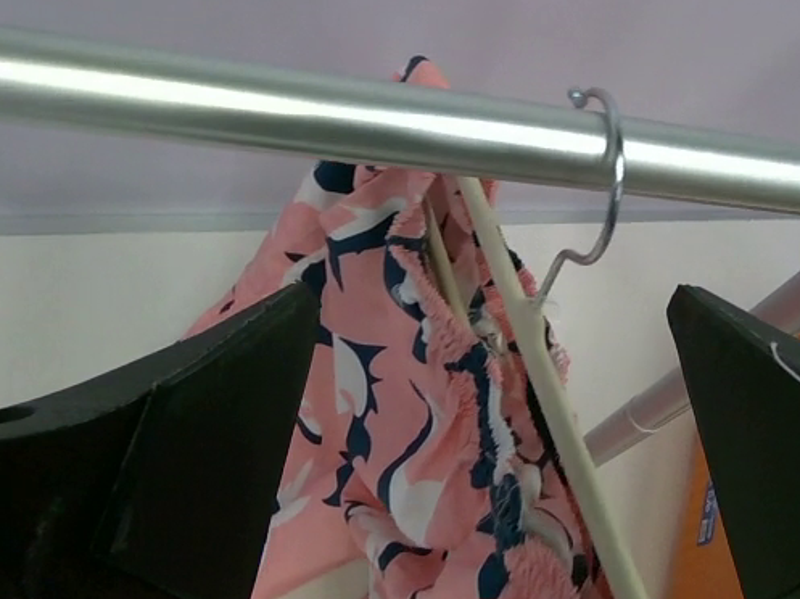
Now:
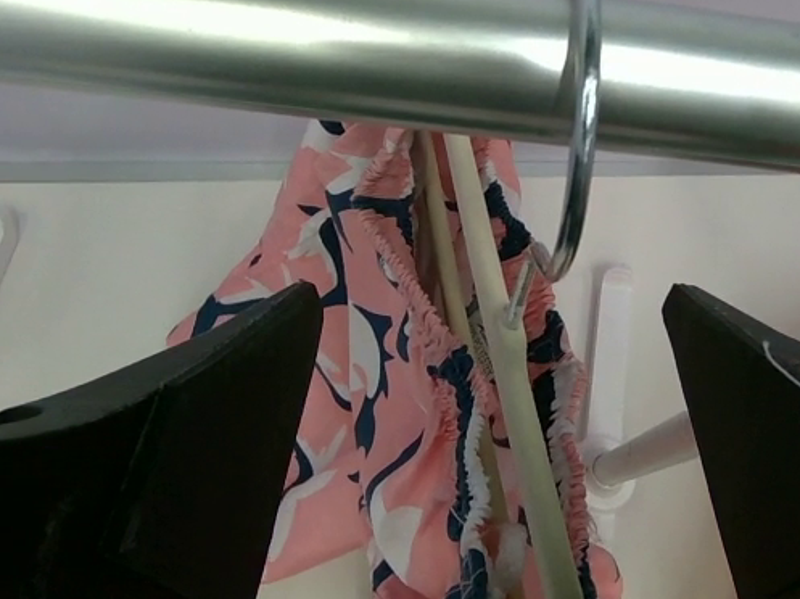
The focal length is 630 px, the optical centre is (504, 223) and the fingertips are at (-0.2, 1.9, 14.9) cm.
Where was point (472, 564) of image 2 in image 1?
[507, 484]
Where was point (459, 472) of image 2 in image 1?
[483, 433]
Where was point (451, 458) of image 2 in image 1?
[471, 428]
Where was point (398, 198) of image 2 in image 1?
[416, 238]
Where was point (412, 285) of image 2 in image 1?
[439, 300]
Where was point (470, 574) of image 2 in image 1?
[506, 490]
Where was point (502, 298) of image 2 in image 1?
[522, 297]
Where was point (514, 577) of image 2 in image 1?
[536, 493]
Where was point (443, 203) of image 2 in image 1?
[442, 245]
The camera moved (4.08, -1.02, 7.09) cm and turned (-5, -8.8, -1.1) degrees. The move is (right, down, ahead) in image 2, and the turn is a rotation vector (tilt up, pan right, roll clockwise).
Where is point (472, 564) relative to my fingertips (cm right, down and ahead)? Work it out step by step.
Same point in image 1: (507, 484)
Lens distortion: small
Corrected for the turn = (507, 484) rotated by (5, 8.8, 1.1) degrees = (599, 425)
Shift in y = 425 − 564 = -139 px
Pixels from centre = 425 − 223 = 202 px
Depth = (focal length × move down − pixels from centre × move ahead) ÷ shift = (630 × (-1.02) − 202 × 7.09) ÷ (-139) = (-642.6 − 1432.18) ÷ (-139) = -2074.78 ÷ (-139) = 14.9 cm
Right of the camera = (x − centre x) × depth ÷ focal length = (472 − 504) × 14.9 ÷ 630 = -0.8 cm
Down from the camera = (y − centre y) × depth ÷ focal length = (564 − 223) × 14.9 ÷ 630 = 8.1 cm
Offset = (right, down, depth) − fingertips = (-0.8, 8.1, 14.9) − (-0.2, 1.9, 14.9) = (-0.6, 6.2, 0.0) cm
Between the fingers? no
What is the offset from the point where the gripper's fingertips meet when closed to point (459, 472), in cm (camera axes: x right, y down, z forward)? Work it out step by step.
Same point in image 1: (483, 433)
Lens distortion: small
Corrected for the turn = (483, 433) rotated by (5, 8.8, 1.1) degrees = (576, 375)
Shift in x = 576 − 459 = 117 px
Pixels from centre = 576 − 504 = 72 px
Depth = (focal length × move right − pixels from centre × move ahead) ÷ shift = (630 × 4.08 − 72 × 7.09) ÷ 117 = (2570.4 − 510.48) ÷ 117 = 2059.92 ÷ 117 = 17.6 cm
Right of the camera = (x − centre x) × depth ÷ focal length = (459 − 504) × 17.6 ÷ 630 = -1.3 cm
Down from the camera = (y − centre y) × depth ÷ focal length = (472 − 223) × 17.6 ÷ 630 = 7.0 cm
Offset = (right, down, depth) − fingertips = (-1.3, 7.0, 17.6) − (-0.2, 1.9, 14.9) = (-1.1, 5.1, 2.7) cm
Between the fingers? no
